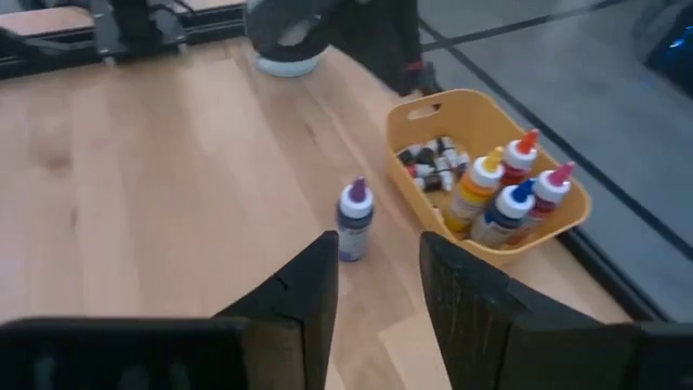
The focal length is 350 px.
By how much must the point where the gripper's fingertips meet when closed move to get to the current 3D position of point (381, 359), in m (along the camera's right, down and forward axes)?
(0.022, 0.131, 0.207)

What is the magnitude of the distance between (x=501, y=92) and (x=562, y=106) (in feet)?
1.14

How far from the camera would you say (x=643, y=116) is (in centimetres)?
198.8

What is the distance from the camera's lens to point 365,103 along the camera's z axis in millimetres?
525

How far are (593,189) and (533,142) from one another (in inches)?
63.57

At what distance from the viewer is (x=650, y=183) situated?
5.479 feet

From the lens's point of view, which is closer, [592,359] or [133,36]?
[592,359]

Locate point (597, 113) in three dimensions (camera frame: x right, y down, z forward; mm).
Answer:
(1428, -455, 1982)

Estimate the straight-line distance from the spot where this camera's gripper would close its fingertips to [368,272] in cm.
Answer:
26.4

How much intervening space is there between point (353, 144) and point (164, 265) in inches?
10.48

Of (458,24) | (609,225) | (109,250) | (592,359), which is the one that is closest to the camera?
(592,359)

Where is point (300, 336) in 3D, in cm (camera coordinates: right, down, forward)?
(-0.8, 2.5, 6.1)

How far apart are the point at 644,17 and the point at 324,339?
3.58 meters

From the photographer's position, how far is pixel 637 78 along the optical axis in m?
2.22

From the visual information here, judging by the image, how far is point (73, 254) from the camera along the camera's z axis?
1.159 feet

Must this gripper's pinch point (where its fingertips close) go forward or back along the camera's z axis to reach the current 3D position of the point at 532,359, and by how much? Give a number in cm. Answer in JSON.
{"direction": "back", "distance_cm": 5.7}

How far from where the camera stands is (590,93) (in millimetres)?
2096

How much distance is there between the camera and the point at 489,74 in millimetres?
2140

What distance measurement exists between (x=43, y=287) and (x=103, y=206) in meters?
0.10

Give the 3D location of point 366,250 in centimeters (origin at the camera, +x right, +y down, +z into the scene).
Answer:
(2.2, 6.2, 38.0)

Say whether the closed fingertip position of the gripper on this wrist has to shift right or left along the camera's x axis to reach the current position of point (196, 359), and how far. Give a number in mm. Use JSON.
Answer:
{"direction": "left", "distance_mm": 26}

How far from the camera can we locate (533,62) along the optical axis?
226.2 cm

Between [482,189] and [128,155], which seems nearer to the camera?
[482,189]

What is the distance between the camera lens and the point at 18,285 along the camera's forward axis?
0.33m

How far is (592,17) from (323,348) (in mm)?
3514

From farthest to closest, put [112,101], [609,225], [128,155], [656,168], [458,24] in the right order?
1. [458,24]
2. [656,168]
3. [609,225]
4. [112,101]
5. [128,155]
